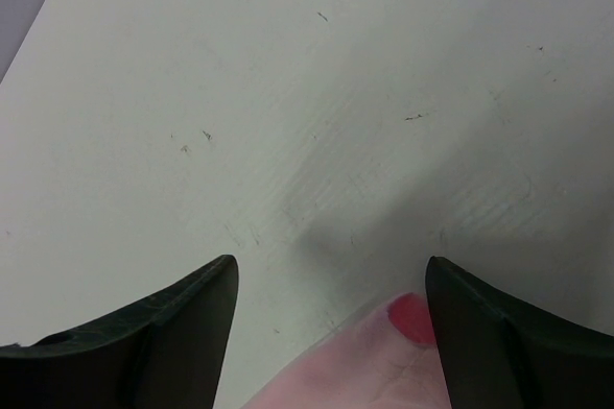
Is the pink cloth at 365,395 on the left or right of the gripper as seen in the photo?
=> Easy: right.
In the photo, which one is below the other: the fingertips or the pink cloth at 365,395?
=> The pink cloth at 365,395 appears below the fingertips in the photo.
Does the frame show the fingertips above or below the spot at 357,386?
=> In the frame, the fingertips are above the spot at 357,386.
